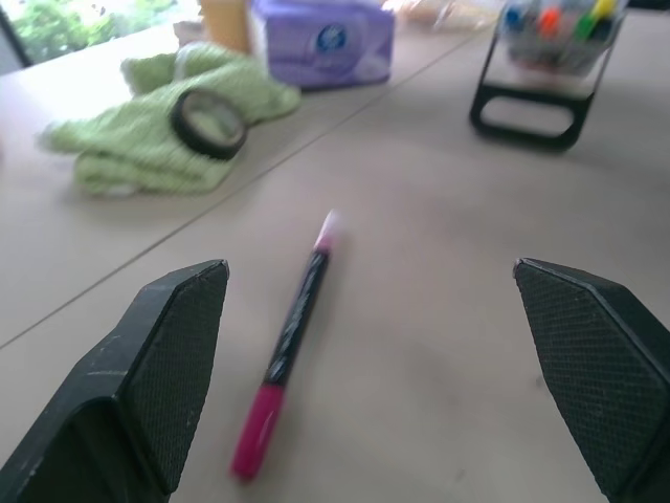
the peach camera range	Can't see any peach
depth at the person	Can't see any person
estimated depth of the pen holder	10.9in
